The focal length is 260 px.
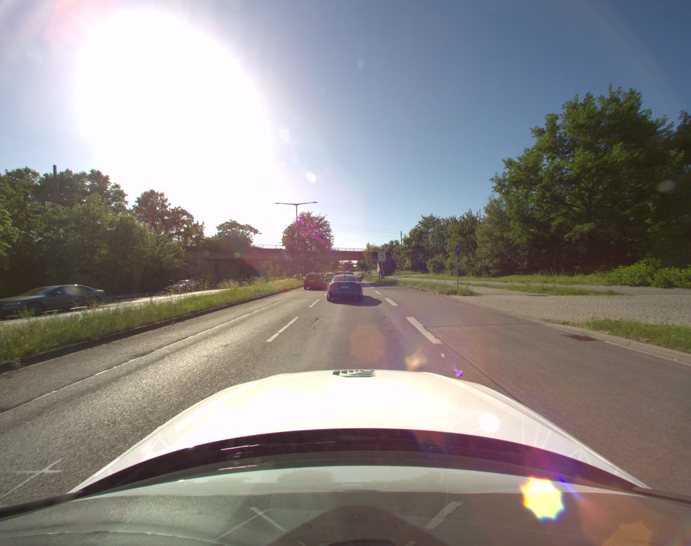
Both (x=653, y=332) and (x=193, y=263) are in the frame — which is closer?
(x=653, y=332)

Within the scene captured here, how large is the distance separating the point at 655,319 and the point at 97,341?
13166 millimetres

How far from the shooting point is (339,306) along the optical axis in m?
11.6

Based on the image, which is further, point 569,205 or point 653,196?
point 569,205

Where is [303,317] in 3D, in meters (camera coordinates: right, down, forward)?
(-1.59, 1.55, 8.81)

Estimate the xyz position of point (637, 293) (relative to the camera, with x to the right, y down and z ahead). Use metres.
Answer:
(11.75, 0.87, 10.56)

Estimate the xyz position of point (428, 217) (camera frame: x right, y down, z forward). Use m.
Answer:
(20.06, -13.52, 66.08)

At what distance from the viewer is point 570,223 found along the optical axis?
16.7 m

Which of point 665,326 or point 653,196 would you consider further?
point 653,196

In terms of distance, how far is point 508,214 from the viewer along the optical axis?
773 inches

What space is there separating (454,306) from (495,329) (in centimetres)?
431

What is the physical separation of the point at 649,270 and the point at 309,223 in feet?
121

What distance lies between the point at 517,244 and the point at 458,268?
322 inches

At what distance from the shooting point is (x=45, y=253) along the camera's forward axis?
2337cm

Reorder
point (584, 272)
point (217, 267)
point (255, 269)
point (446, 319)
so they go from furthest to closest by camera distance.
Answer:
point (255, 269), point (217, 267), point (584, 272), point (446, 319)

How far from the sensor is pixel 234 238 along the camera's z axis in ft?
196

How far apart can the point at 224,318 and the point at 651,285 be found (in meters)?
18.3

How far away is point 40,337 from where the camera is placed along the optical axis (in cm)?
530

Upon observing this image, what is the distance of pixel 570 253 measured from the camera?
19580 millimetres

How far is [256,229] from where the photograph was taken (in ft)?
233

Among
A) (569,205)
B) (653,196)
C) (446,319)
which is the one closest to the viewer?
(446,319)

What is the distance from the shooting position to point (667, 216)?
14436mm

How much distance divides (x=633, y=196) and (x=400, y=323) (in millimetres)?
17099
